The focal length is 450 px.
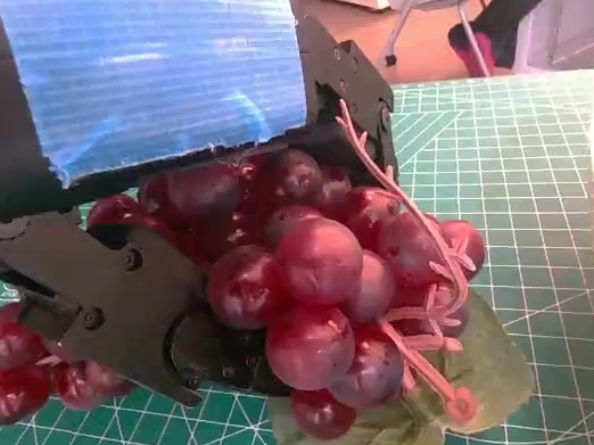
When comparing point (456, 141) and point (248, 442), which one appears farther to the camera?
point (456, 141)

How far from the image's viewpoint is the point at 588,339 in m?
0.129

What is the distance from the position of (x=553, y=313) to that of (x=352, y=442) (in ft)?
0.255

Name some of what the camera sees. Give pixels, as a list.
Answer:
- grapes (320, 286)

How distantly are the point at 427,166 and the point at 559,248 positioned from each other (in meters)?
0.077

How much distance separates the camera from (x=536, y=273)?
0.499 feet

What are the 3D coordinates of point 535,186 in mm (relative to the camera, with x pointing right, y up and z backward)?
(103, 16, -190)

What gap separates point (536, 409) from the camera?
116mm

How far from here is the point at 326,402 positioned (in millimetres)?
97

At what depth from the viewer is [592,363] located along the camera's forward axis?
123 mm

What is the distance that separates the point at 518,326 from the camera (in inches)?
5.40

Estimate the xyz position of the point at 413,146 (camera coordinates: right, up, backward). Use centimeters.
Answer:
(6.2, 4.0, -23.6)

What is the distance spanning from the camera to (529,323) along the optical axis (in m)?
0.137

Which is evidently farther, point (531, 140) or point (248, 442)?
point (531, 140)

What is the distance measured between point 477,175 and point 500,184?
1.2 cm

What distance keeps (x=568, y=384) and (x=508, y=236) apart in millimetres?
64

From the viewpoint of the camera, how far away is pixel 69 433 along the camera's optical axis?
5.54 inches

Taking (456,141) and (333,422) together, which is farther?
(456,141)
